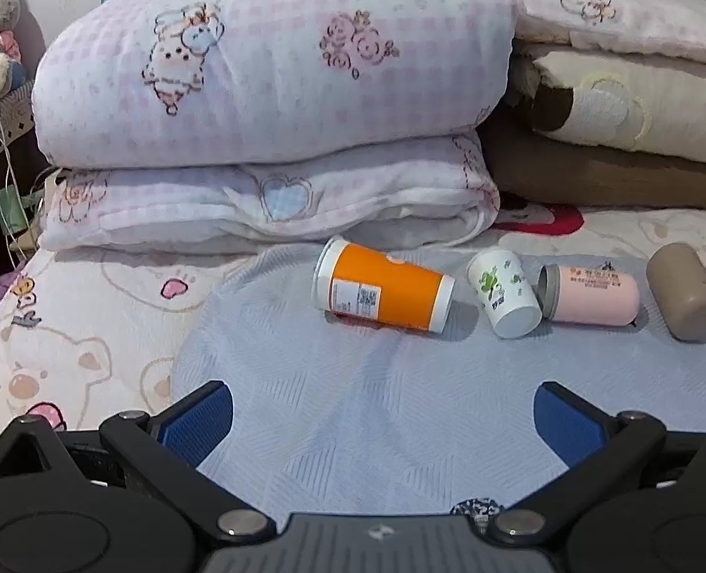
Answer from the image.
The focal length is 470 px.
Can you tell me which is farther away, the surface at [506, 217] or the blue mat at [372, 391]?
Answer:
surface at [506, 217]
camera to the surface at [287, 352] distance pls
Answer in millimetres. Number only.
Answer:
481
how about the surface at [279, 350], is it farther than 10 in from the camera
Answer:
Yes.
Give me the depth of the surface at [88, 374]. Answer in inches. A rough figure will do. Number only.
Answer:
19
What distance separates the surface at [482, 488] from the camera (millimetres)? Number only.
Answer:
352
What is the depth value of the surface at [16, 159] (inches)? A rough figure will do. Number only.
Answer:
40
